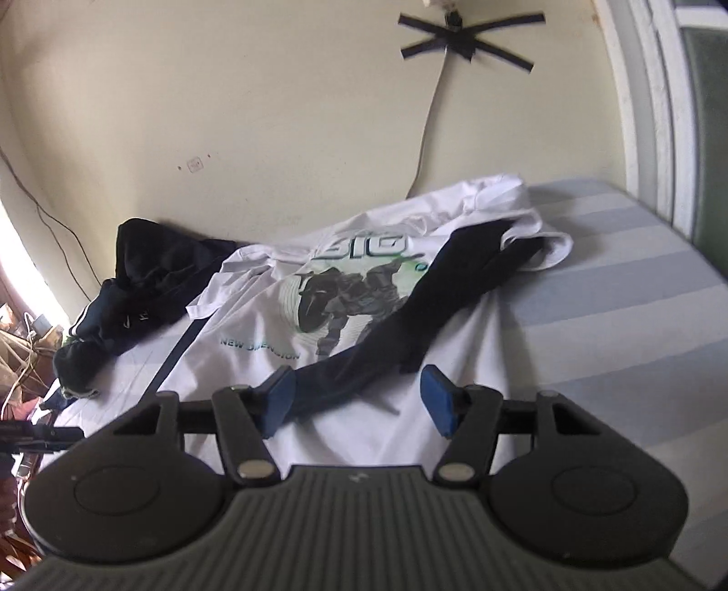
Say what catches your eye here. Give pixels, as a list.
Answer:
- white T-shirt (273, 314)
- long dark garment (410, 318)

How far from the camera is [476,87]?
31.4 centimetres

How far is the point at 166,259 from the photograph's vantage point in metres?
0.538

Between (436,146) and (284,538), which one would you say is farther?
(436,146)

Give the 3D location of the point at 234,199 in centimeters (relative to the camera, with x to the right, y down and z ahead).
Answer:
(-19.6, -15.4, 45.9)

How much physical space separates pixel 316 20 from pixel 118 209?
1.619ft

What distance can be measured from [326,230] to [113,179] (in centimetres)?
44.0

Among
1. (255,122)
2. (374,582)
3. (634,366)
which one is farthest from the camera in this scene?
(255,122)

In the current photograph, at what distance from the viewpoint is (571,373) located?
21.6 centimetres

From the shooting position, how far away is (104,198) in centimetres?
49.3

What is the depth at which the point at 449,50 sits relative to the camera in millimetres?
297

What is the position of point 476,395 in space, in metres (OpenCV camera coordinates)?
(0.033, 0.027, 0.092)

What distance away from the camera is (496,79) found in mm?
303

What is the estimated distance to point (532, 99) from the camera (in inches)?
11.92

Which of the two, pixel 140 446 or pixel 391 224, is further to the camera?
pixel 391 224

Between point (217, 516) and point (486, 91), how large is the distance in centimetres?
42.2

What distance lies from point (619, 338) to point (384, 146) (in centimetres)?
32.9

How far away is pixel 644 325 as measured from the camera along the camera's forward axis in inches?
8.26
